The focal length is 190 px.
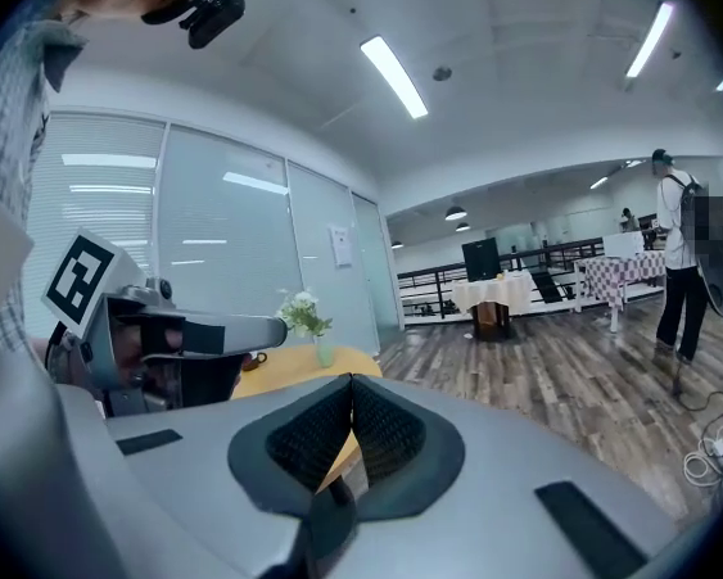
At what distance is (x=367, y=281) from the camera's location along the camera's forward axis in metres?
2.651

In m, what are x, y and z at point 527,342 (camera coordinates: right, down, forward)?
(1.893, 0.616, 1.814)

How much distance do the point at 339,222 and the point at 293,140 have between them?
110.0cm

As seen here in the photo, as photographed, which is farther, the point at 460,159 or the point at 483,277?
the point at 460,159

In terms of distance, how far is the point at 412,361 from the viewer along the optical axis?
214.8 centimetres

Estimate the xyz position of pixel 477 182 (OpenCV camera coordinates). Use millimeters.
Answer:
(1844, -1664, 2575)

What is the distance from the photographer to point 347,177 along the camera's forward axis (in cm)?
255.1

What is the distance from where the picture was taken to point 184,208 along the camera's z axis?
34.94 inches

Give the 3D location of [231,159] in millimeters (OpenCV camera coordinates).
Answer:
(-1019, -1020, 1163)

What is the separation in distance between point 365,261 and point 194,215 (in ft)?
6.757

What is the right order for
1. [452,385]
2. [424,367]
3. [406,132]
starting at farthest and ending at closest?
[406,132] > [424,367] > [452,385]

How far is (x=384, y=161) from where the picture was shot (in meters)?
3.306

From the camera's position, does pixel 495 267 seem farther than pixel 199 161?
Yes

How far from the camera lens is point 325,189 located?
6.959 ft

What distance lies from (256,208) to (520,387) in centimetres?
252.9

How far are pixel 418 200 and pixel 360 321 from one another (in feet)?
7.595

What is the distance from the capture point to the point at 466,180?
2.650 meters

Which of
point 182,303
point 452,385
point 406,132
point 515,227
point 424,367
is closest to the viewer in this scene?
point 182,303

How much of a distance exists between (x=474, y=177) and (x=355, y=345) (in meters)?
3.087

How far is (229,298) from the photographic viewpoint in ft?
3.688

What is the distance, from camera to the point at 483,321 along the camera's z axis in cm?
252.6

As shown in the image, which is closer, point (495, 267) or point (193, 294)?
point (193, 294)

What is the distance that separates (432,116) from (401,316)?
350.7cm
